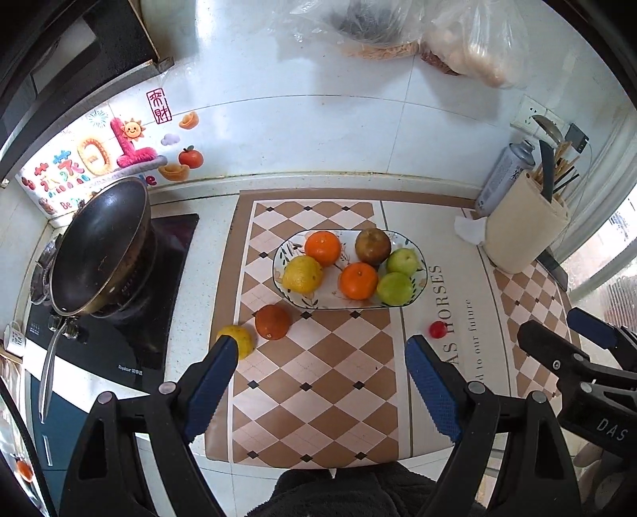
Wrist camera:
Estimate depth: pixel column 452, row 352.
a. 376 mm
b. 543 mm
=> a
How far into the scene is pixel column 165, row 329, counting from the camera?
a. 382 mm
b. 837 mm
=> a
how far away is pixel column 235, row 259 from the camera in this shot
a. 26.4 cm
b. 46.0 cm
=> b
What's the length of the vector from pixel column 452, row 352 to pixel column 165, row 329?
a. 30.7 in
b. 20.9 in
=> b
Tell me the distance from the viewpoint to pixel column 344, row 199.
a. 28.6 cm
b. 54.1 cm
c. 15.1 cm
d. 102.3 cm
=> b
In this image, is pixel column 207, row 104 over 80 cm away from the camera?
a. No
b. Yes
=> a
